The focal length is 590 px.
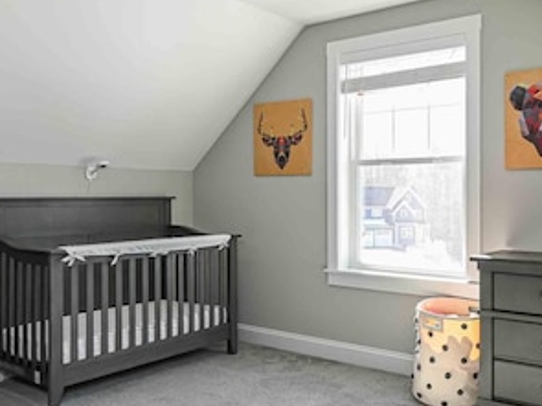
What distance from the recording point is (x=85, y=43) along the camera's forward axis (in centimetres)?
348

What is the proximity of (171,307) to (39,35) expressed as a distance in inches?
71.9

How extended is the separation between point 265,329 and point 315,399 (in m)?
1.25

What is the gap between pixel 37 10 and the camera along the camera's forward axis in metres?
3.16

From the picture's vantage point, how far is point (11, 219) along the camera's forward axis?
3954 millimetres

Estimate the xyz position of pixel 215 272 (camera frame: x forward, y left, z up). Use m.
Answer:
(4.30, 0.38, -0.50)

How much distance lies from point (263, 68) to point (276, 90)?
0.62 ft

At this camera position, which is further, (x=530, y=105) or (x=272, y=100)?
(x=272, y=100)

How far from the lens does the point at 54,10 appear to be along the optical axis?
321cm

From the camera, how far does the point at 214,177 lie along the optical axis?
493cm

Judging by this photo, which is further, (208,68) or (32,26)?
(208,68)

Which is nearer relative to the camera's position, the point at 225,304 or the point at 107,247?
the point at 107,247

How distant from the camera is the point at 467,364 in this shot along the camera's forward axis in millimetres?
3106

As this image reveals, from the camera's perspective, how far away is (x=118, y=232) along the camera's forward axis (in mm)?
4528

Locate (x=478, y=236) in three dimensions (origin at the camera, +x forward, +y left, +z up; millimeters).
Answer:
(3421, -1243, -197)

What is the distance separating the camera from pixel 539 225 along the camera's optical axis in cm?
321

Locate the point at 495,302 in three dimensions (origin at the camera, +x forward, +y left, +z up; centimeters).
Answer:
(289, -113, -50)

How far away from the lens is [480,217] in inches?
134

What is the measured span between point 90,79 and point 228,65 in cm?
97

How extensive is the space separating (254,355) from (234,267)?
25.5 inches

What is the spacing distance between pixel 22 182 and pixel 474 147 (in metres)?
2.91
